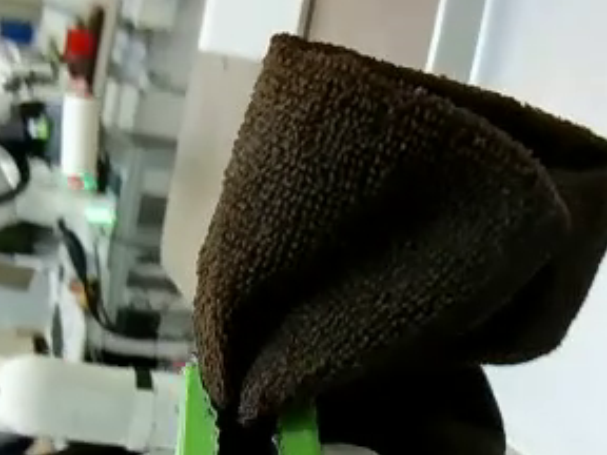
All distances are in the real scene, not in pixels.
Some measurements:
**Let me check the distance from pixel [441, 167] to pixel [464, 453].**
I'd say 5.9 cm.

**How far is pixel [209, 66] from me, looking through this camera?**
Depth: 109.8 cm.

**From where this photo was taken, how far away is pixel [441, 167]?**
Pixel [441, 167] sits about 11.3 cm away.

**Depth comparison between pixel [138, 7] and pixel [565, 159]: which is farther?**
Looks like pixel [138, 7].

**distance from camera to pixel [538, 104]?**
The depth is 42.2 cm.

